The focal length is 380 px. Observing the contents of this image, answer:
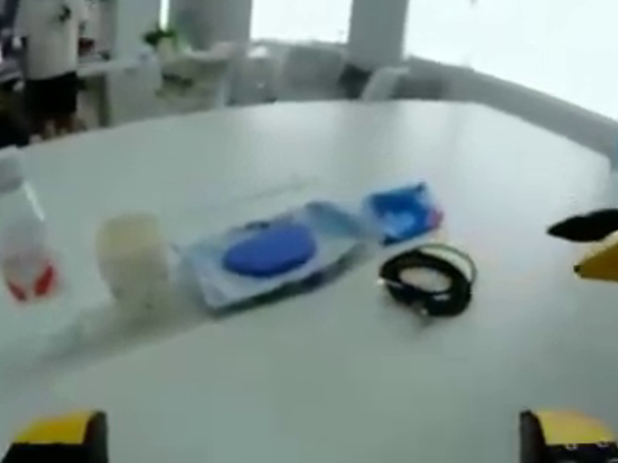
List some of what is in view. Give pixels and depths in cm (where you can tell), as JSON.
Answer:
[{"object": "small blue crinkled pouch", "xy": [403, 212], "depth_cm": 52.2}, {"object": "pale translucent cup-like container", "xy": [136, 253], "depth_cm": 28.0}, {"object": "red label", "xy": [38, 280], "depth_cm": 23.1}, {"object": "round white table", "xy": [314, 426], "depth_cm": 24.1}, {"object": "coiled black cable", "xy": [426, 280]}]

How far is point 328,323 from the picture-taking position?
1.106 ft

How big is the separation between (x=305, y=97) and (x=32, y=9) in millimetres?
1985

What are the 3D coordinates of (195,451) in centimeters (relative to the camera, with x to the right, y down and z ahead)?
(-7.7, 14.5, 21.3)

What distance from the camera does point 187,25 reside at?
5.153m

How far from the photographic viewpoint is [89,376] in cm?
25.2

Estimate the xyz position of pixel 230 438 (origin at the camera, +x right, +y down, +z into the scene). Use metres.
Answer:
(-0.054, 0.140, 0.226)

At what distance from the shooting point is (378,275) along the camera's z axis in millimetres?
409

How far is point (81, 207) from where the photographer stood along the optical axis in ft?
1.623

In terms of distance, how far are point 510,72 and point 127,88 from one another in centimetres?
278.1

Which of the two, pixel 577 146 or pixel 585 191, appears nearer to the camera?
pixel 585 191

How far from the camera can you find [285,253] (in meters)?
0.405

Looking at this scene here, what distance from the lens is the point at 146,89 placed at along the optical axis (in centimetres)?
270.2

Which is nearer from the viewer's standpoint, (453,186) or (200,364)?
(200,364)

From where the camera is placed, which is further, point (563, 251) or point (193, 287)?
point (563, 251)

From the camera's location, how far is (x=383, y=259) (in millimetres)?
438

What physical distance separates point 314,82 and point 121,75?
150.3 centimetres

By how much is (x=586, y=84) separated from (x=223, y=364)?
2419 mm
